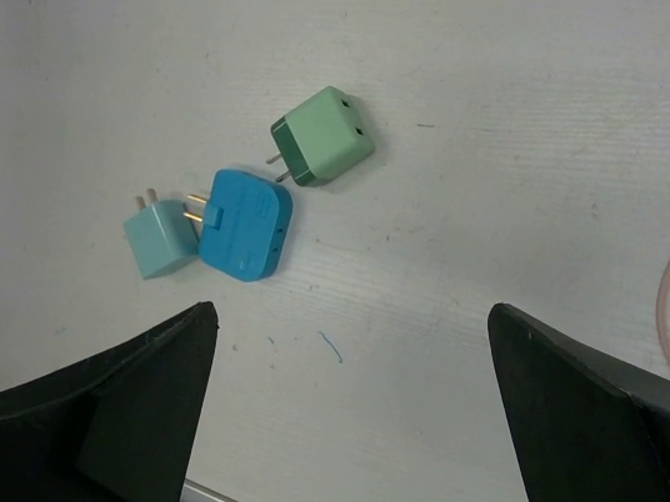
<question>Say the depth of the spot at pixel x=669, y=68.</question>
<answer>21.7 cm</answer>
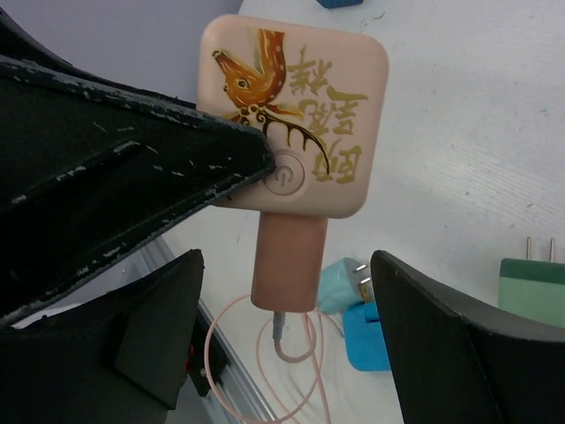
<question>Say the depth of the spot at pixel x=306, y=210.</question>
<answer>10.9 cm</answer>
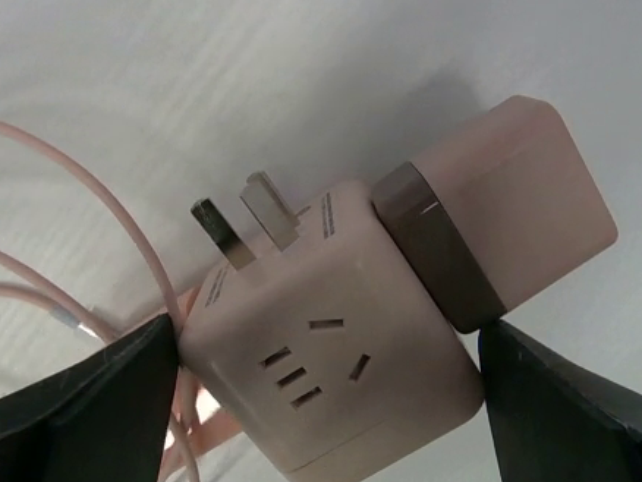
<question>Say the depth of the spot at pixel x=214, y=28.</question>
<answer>16.3 cm</answer>
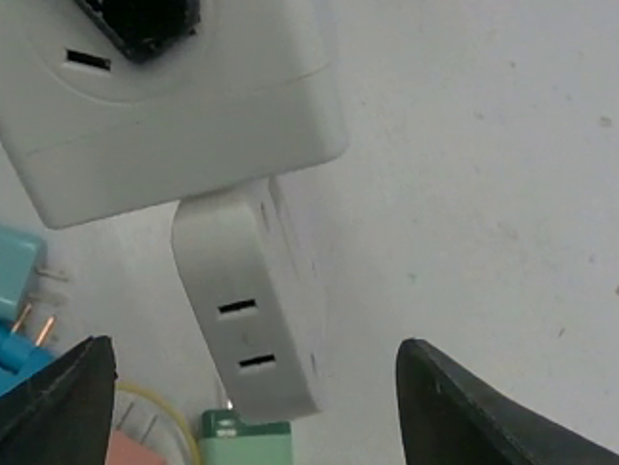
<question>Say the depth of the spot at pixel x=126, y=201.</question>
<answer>12.7 cm</answer>
